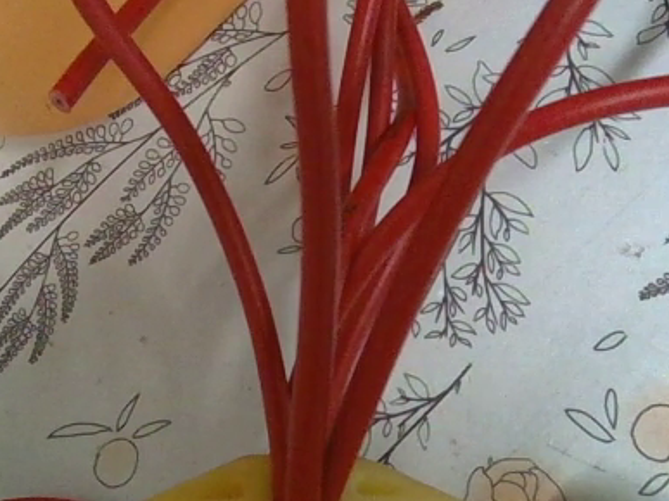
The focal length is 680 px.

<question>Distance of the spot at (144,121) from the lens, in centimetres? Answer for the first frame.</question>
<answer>13.0</answer>
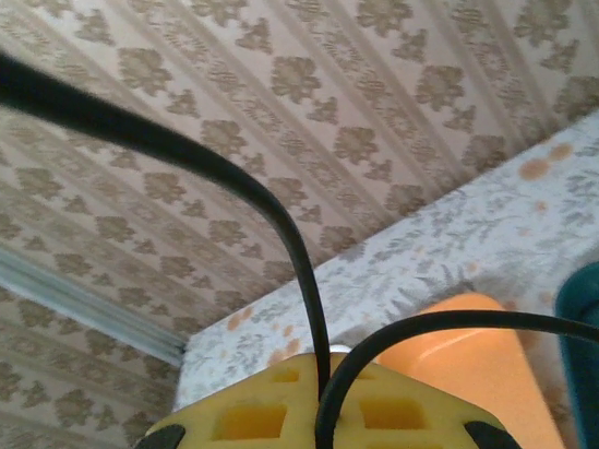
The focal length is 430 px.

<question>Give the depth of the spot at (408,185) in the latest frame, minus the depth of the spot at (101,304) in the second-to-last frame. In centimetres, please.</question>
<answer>55.0</answer>
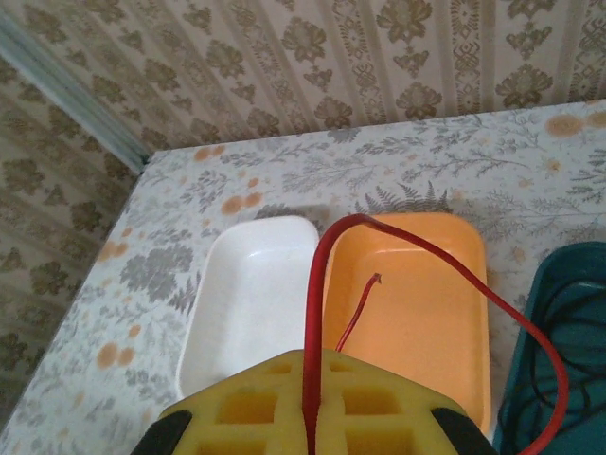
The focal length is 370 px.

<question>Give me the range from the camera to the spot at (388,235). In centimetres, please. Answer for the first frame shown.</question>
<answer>8.3</answer>
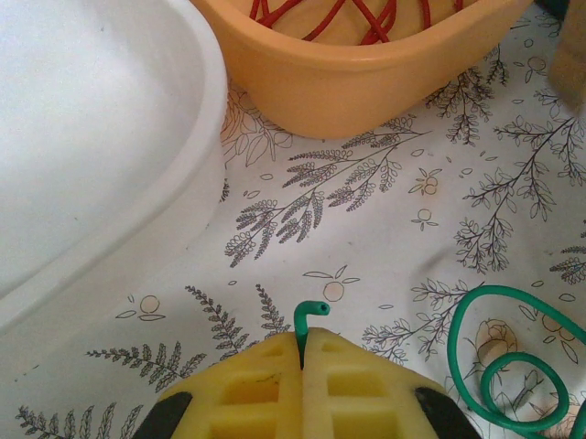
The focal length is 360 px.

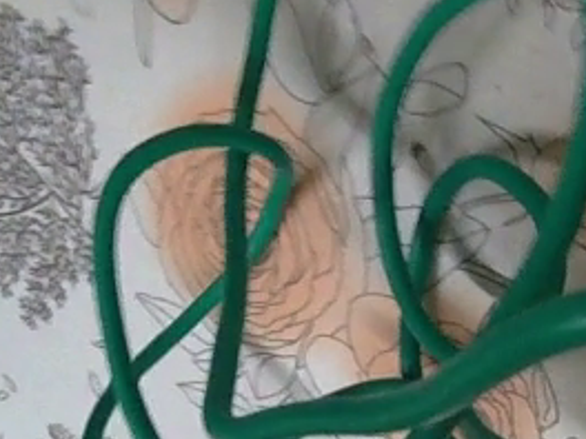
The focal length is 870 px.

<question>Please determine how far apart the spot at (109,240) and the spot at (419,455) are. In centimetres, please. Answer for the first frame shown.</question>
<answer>6.7</answer>
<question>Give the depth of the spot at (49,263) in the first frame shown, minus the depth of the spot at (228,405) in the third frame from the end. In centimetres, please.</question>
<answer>5.7</answer>
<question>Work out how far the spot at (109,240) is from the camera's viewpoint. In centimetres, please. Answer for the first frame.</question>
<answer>12.4</answer>
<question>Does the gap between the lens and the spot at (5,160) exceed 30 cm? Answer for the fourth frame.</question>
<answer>nope</answer>
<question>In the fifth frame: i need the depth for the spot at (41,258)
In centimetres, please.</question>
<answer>17.1</answer>
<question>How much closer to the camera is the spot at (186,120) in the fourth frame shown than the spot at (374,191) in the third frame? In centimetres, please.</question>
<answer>37.7</answer>
